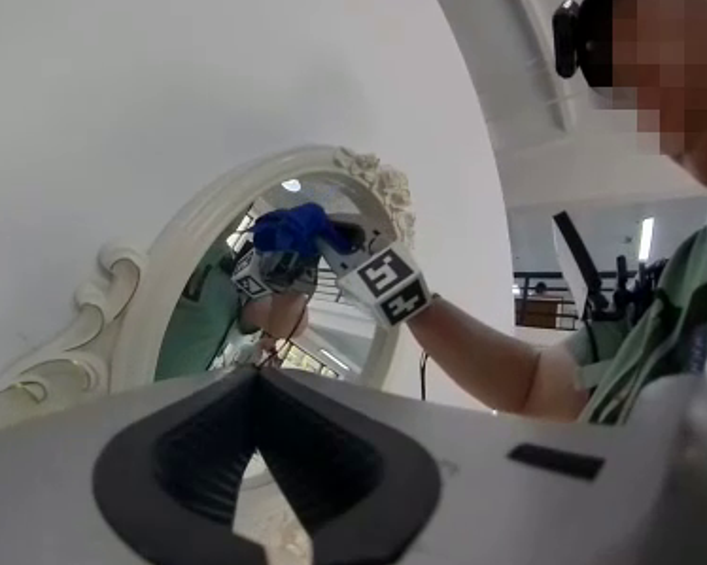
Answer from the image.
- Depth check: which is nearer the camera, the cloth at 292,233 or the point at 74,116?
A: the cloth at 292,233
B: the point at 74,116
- B: the point at 74,116
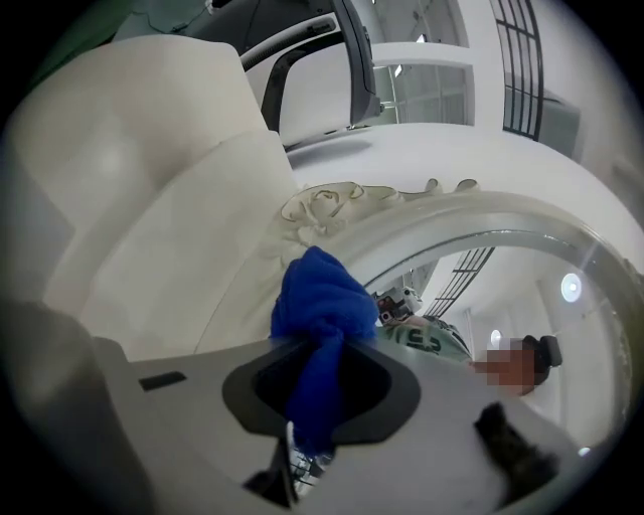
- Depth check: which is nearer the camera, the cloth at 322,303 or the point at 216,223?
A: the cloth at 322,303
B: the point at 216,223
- A: the cloth at 322,303
